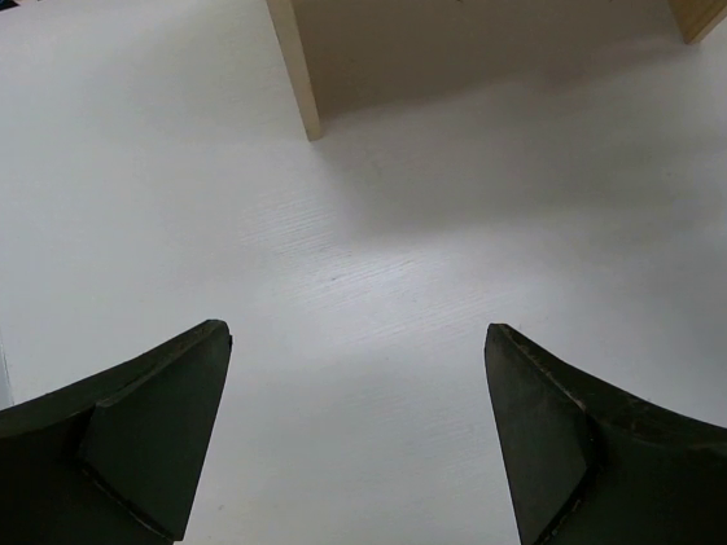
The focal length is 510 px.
Operator: What's the camera's distance to the surface at column 697, row 427? Answer in mm.
Robot: 74 mm
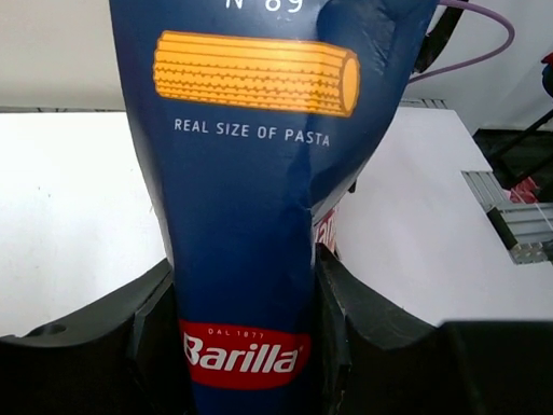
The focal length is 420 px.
Operator: What's the camera's distance to the surface at column 125, row 194? Answer in mm.
Robot: 712 mm
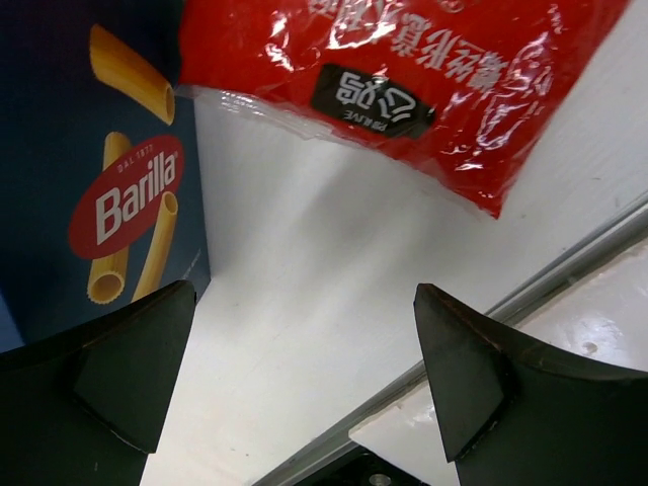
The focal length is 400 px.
Operator: What's the camera's distance to the surface at column 254, row 188? Answer in mm.
Robot: 232 mm
